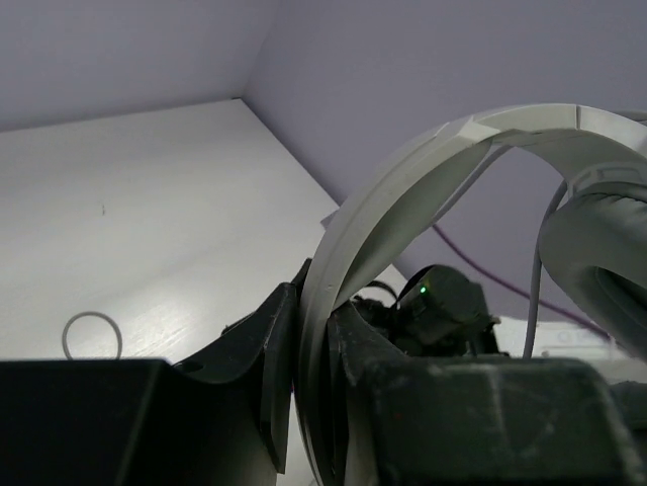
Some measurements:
- farthest of the surface at (525, 375) and the surface at (616, 46): the surface at (616, 46)
- nearer item, the surface at (455, 371) vs the surface at (588, 333): the surface at (455, 371)
- camera depth of the surface at (620, 363): 39.8 cm
- the surface at (298, 37) depth value: 84.0 cm
- distance the surface at (620, 363) to the surface at (246, 176): 68.4 cm
